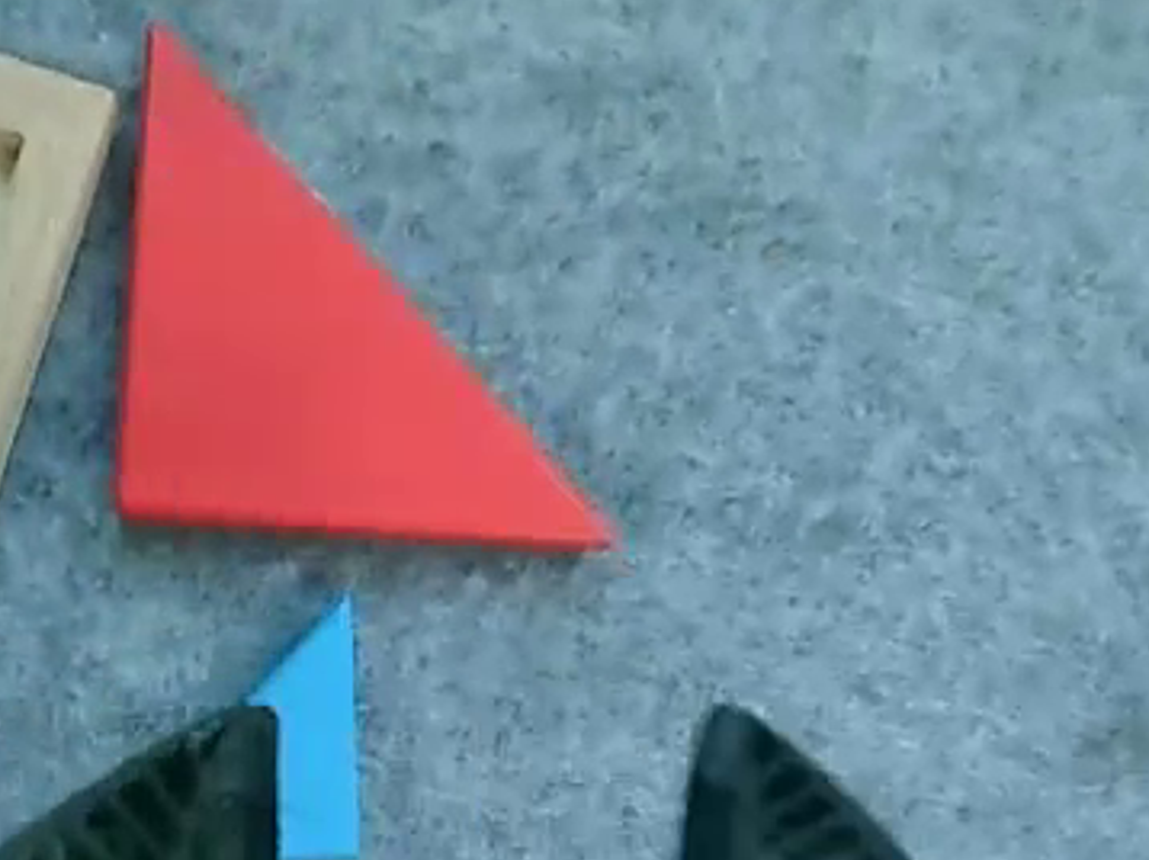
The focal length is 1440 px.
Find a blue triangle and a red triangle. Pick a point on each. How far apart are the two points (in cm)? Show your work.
Blue triangle: at (309, 685), depth ~ 18.8 cm
Red triangle: at (296, 396), depth ~ 19.3 cm
Difference across the image ~ 3.8 cm
Depth difference = 19.3 - 18.8 = 0.5 cm
Straight-line distance = sqrt(difference across the image**2 + depth difference**2) = sqrt(3.8**2 + 0.5**2) = 3.8 cm
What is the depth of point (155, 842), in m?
0.106
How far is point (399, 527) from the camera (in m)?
0.192
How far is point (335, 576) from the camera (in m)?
0.199
